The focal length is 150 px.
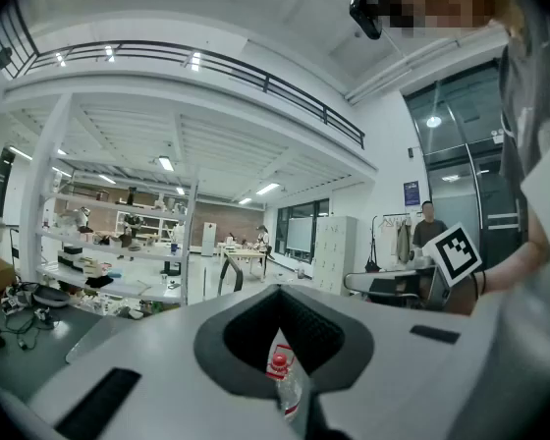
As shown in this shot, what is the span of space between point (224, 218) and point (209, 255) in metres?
1.668

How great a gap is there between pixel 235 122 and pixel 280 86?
51.11 inches

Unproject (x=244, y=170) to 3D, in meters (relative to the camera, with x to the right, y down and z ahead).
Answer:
(-0.776, -1.239, 3.552)

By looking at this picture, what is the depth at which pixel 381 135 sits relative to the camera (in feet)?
8.632

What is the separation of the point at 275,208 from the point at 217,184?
2.403 metres

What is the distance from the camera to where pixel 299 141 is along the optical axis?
1.879 m

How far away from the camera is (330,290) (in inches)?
121.24

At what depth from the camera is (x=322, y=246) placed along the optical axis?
345.7cm

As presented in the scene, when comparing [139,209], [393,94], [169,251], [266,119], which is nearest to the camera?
[139,209]

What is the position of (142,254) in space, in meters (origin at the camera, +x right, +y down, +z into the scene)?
(-1.243, 0.347, 1.123)

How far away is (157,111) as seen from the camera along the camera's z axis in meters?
1.507

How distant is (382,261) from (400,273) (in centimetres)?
299.0

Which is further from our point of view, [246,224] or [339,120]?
[246,224]

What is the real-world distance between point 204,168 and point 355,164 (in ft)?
11.524

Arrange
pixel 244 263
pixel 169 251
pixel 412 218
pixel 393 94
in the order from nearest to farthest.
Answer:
pixel 169 251
pixel 412 218
pixel 393 94
pixel 244 263

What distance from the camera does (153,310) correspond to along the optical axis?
1.331m

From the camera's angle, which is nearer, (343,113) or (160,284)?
(160,284)

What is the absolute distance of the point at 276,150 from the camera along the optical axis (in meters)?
2.608

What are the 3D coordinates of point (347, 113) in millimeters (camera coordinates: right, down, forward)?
(1833, -2672, 3013)

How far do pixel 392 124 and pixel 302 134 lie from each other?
2.406 meters

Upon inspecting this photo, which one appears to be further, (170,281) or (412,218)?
(412,218)

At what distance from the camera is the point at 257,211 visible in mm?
6112

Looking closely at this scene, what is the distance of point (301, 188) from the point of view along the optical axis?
15.280 ft
